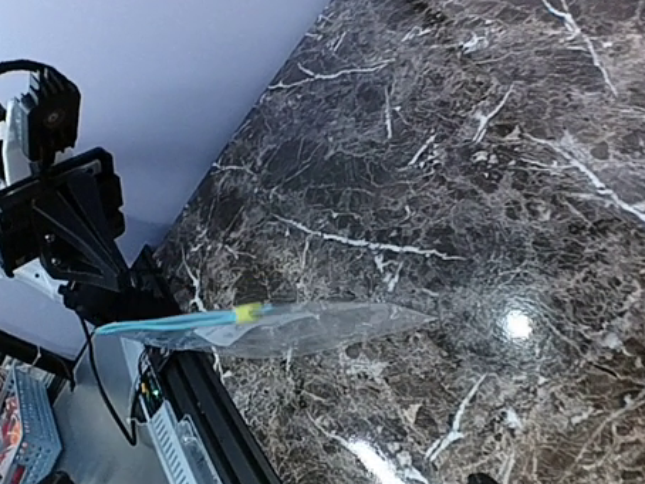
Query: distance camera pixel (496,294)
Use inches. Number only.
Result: 13.4
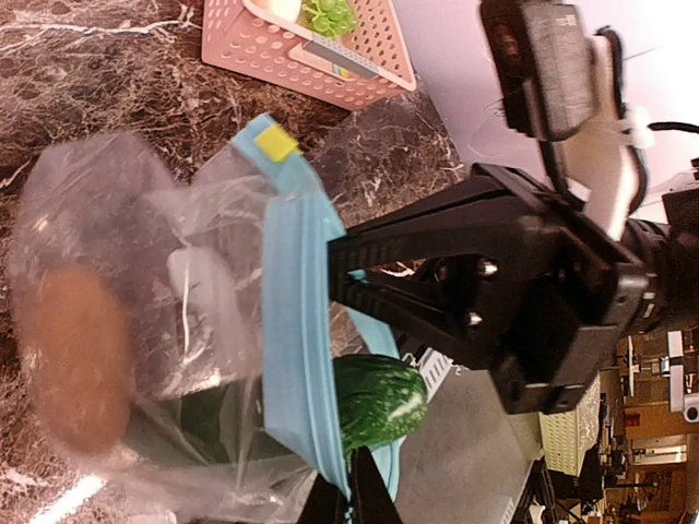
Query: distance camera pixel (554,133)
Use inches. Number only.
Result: 3.8
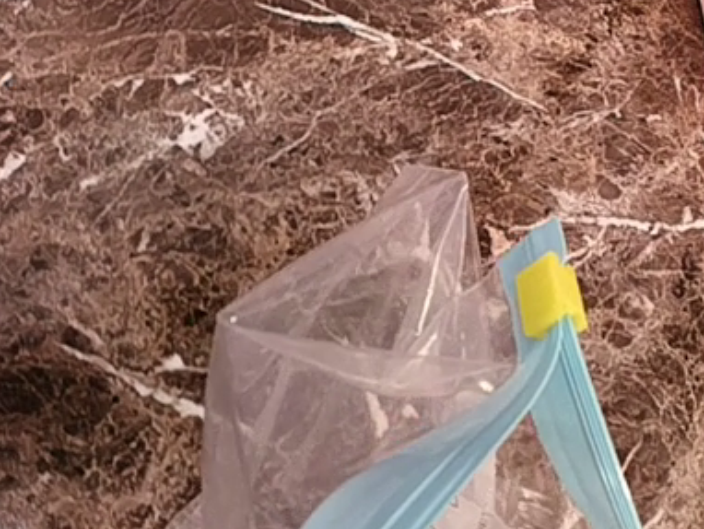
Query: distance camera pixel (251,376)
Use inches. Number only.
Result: 9.8
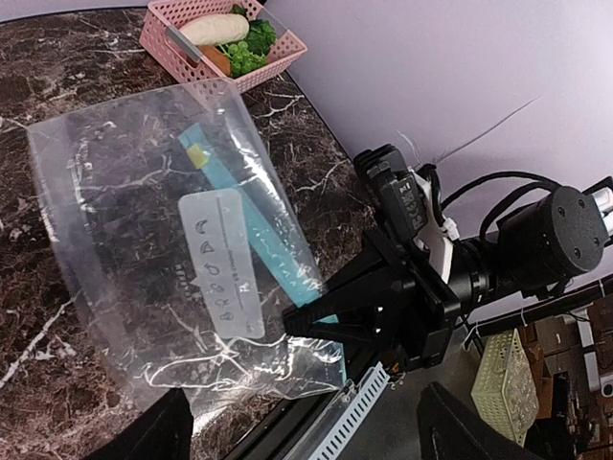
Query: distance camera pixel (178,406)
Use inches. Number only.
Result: 3.3
